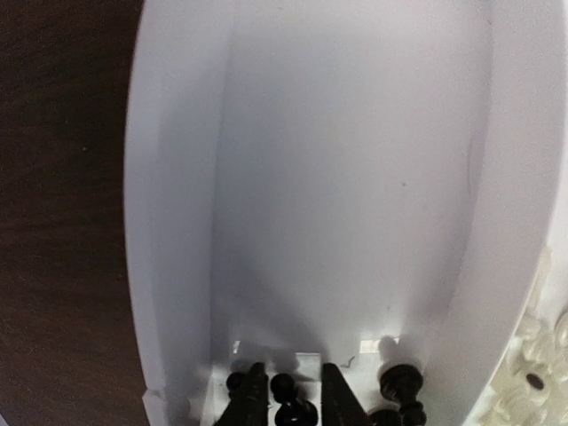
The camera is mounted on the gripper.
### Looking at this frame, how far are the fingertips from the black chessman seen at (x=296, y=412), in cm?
About 1.5 centimeters from the black chessman seen at (x=296, y=412).

